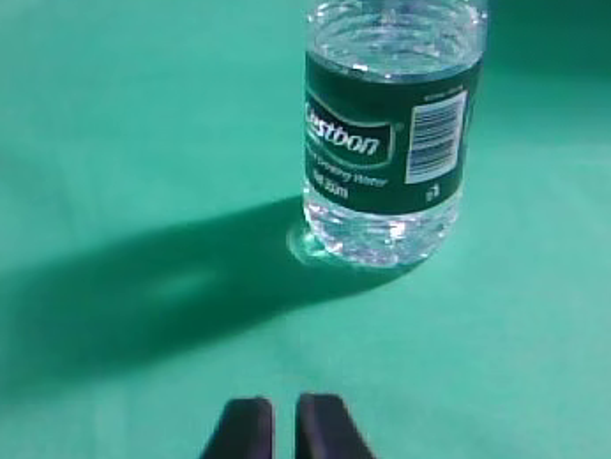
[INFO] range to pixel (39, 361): 30 cm
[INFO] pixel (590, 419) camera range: 28 cm
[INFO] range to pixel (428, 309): 31 cm
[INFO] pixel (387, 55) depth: 27 cm
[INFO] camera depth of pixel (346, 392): 28 cm
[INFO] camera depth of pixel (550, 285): 32 cm
